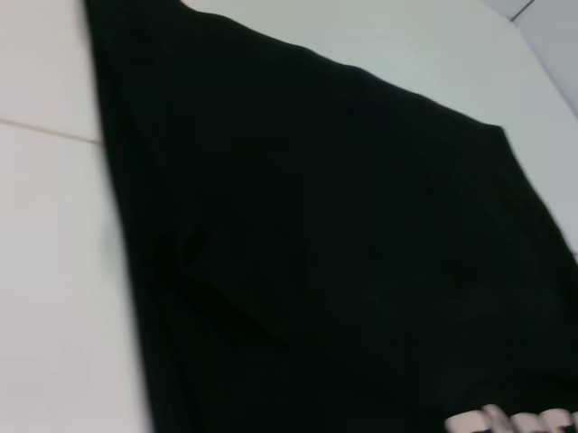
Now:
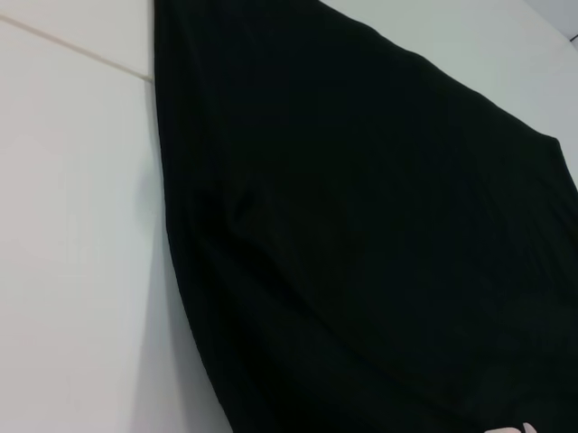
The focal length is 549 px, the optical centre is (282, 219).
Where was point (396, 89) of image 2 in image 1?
[338, 106]
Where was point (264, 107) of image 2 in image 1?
[209, 149]
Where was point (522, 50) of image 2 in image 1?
[462, 42]
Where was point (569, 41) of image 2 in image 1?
[510, 21]
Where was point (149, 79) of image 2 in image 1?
[97, 142]
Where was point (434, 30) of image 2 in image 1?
[372, 38]
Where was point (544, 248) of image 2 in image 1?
[493, 236]
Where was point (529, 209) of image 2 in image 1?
[476, 200]
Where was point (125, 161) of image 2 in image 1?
[83, 225]
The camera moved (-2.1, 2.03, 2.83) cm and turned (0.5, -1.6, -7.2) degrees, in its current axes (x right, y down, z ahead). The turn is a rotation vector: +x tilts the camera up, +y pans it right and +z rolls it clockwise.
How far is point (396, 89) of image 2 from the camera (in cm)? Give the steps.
In image 1: (338, 106)
Lens distortion: small
With the camera's turn undone = (338, 106) rotated by (-0.5, 1.6, 7.2) degrees = (367, 119)
Parallax in y = 119 - 89 = 30 px
Pixels from centre = 119 - 219 = -100 px
Depth = (focal length * move down - pixels from centre * move ahead) / parallax = (549 * 2.03 - (-100) * 2.83) / 30 = (1114.47 - (-283)) / 30 = 1397.47 / 30 = 46.6 cm
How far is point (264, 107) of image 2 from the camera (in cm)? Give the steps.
In image 1: (209, 149)
Lens distortion: small
With the camera's turn undone = (209, 149) rotated by (-0.5, 1.6, 7.2) degrees = (234, 146)
Parallax in y = 146 - 107 = 39 px
Pixels from centre = 146 - 219 = -73 px
Depth = (focal length * move down - pixels from centre * move ahead) / parallax = (549 * 2.03 - (-73) * 2.83) / 39 = (1114.47 - (-206.59)) / 39 = 1321.06 / 39 = 33.9 cm
